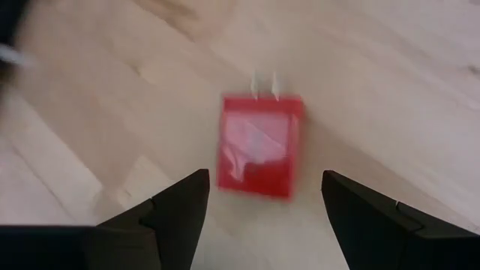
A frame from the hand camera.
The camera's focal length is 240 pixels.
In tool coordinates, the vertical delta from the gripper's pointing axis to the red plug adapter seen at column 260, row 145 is 0.4 cm up.
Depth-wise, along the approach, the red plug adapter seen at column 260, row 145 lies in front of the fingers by 3.2 cm.
